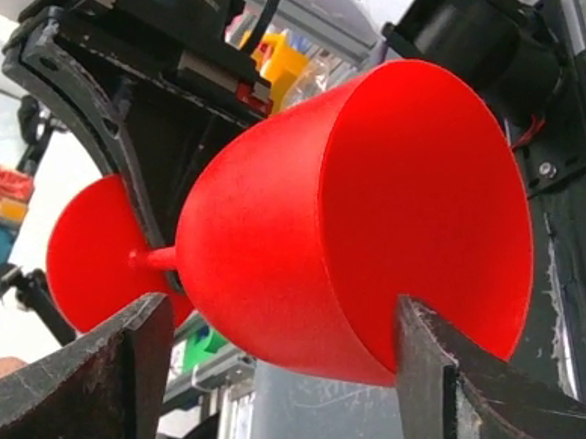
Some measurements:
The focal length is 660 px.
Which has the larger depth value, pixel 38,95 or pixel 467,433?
Pixel 38,95.
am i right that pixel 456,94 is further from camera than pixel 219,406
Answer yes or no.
No.
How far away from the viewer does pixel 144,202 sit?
~0.274 metres.
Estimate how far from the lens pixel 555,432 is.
~0.066 metres.
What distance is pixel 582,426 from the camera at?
~0.069 metres.
